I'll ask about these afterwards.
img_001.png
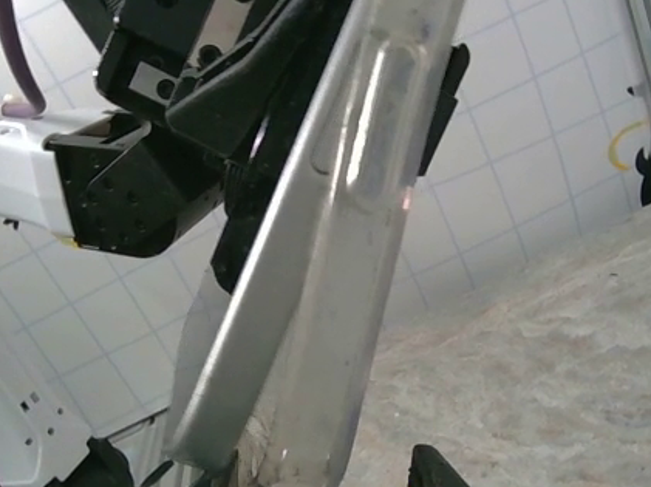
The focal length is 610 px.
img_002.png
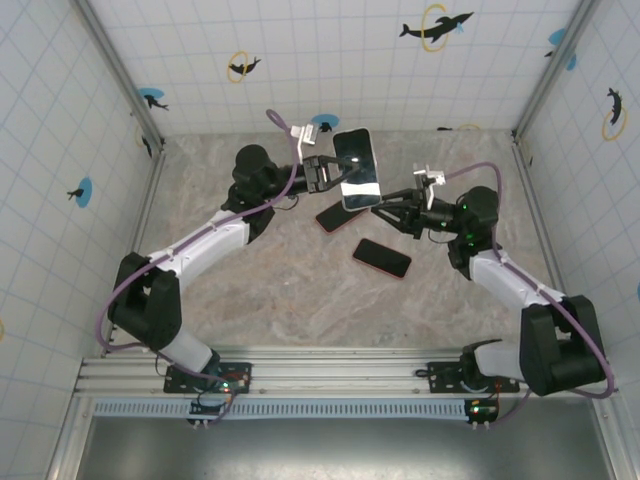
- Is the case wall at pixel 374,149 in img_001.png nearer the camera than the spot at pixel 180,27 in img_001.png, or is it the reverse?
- the case wall at pixel 374,149 in img_001.png
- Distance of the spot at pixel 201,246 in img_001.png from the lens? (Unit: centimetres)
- 78 cm
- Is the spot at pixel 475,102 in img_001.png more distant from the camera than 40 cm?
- yes
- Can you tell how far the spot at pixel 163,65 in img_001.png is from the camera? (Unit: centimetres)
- 18 cm
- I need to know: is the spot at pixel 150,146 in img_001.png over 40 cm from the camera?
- no
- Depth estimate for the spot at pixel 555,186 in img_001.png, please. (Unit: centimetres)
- 83 cm
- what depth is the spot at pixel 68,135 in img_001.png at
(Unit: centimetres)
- 30 cm
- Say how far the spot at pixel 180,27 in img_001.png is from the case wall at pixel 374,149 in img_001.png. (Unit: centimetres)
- 12 cm
